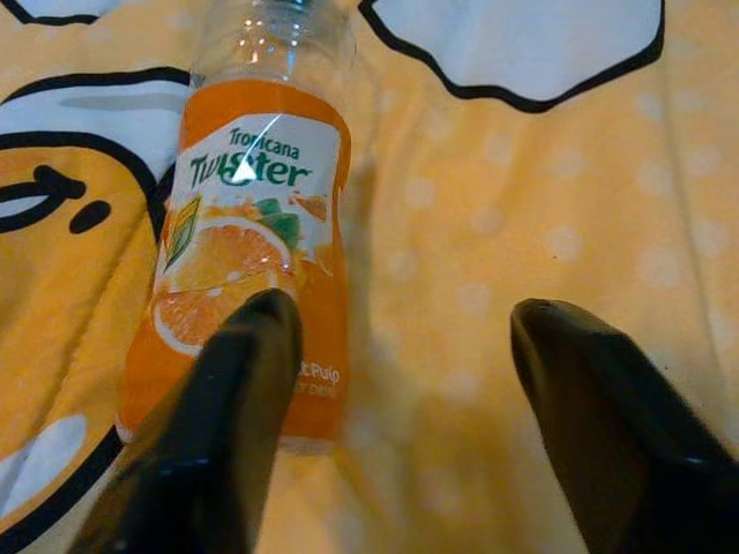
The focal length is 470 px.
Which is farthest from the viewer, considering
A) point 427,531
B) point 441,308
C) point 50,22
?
point 50,22

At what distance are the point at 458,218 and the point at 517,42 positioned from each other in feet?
0.313

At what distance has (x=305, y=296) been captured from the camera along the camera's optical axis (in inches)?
5.06

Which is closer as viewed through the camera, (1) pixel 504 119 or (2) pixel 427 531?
(2) pixel 427 531

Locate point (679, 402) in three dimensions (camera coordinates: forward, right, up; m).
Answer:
(0.063, 0.042, -0.018)

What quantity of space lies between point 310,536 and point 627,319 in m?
0.106

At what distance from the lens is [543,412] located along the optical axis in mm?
93

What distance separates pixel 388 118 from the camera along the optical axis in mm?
179

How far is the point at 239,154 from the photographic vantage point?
0.139m

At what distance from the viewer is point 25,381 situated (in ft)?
0.424

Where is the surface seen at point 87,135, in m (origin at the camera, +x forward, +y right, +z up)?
(0.176, -0.106, 0.051)

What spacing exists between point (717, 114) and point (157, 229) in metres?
0.205

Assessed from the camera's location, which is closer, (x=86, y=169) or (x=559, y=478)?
(x=559, y=478)

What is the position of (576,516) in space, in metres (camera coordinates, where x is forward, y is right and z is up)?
(0.078, 0.035, -0.041)

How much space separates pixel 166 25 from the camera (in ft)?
0.697

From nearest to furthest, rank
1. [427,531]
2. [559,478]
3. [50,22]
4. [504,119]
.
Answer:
[559,478], [427,531], [504,119], [50,22]

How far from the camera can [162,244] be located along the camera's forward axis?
0.143m

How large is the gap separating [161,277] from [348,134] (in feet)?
0.251

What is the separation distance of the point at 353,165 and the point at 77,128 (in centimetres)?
10.7

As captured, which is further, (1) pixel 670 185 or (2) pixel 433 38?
(2) pixel 433 38

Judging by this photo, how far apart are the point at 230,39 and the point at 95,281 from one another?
0.095 meters

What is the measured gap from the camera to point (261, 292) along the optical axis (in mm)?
103

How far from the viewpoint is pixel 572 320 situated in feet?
0.273
